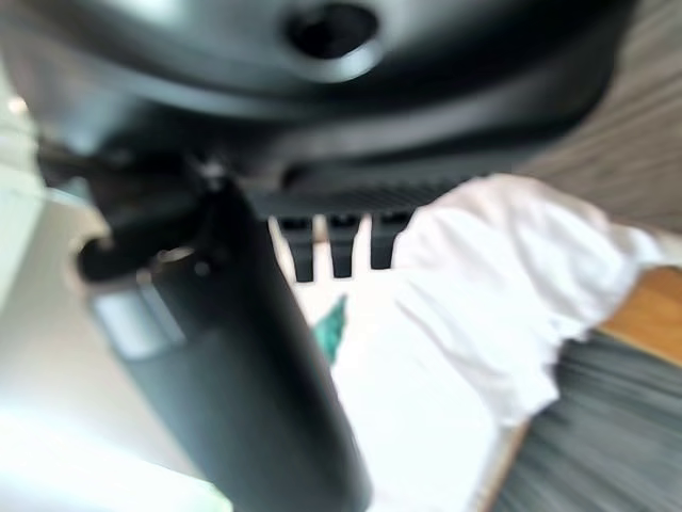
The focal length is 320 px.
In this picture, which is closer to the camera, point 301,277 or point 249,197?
point 249,197

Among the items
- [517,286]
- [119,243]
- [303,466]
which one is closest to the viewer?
[119,243]

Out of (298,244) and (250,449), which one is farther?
(298,244)

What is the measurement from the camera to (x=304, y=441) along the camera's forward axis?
8.0 centimetres

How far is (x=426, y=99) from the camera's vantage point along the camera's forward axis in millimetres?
45

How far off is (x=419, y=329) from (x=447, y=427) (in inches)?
6.36

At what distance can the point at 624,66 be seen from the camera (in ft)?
3.71

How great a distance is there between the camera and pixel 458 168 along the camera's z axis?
54 mm

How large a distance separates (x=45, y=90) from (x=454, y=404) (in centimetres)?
57.7

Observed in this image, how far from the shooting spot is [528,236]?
1.593ft

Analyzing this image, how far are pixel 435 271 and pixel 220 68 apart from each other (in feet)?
1.68

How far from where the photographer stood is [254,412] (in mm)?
72

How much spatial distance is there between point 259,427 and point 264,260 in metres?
0.04

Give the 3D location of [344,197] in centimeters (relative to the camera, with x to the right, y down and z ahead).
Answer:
(0.1, -1.5, 6.7)

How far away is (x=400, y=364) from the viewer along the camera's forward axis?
53.5 cm

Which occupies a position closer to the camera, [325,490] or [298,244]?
[325,490]

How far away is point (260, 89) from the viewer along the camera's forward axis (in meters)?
0.04

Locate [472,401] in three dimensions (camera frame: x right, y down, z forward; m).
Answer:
(0.211, 0.213, 0.512)

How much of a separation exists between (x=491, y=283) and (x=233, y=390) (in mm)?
504

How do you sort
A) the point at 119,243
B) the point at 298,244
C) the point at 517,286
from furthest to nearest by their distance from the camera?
the point at 517,286 → the point at 298,244 → the point at 119,243

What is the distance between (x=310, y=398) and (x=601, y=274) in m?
0.56

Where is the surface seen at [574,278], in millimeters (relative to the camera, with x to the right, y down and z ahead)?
(349, 17, 478)

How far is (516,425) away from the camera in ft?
1.72
